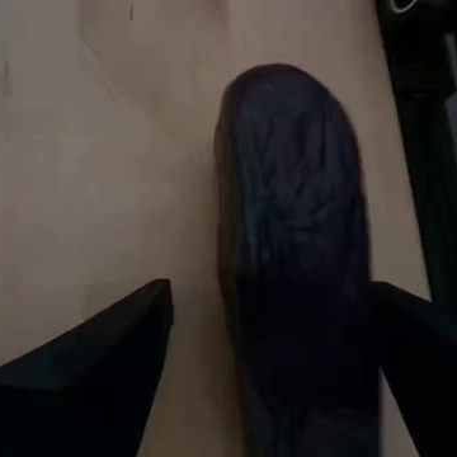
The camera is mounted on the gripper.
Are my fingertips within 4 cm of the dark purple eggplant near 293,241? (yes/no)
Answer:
yes
